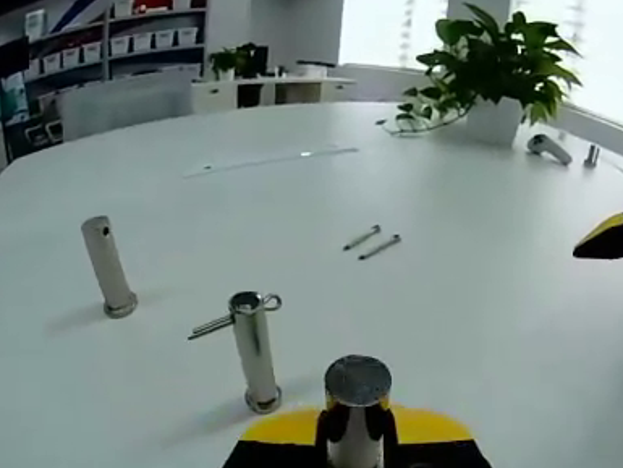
- 300 centimetres: is the surface at column 219, row 49 farther than that from the camera?
- yes
- 4 centimetres: is the surface at column 283, row 444 farther than that from the camera?
- yes
- 40 centimetres: is the surface at column 115, row 382 farther than that from the camera?
- no
